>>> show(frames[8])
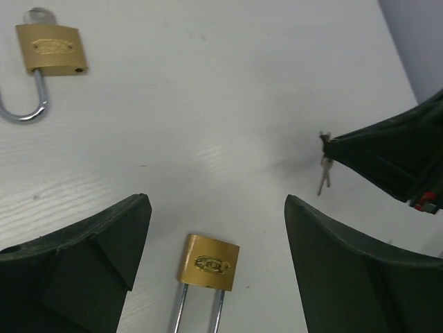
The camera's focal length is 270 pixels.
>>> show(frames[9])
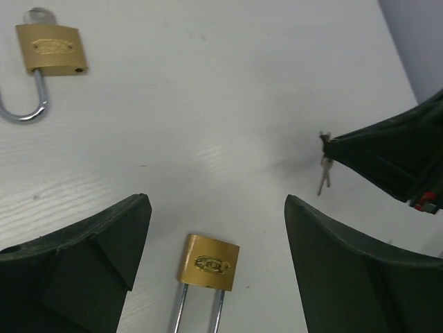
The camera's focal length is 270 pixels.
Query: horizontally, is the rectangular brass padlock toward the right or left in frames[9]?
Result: left
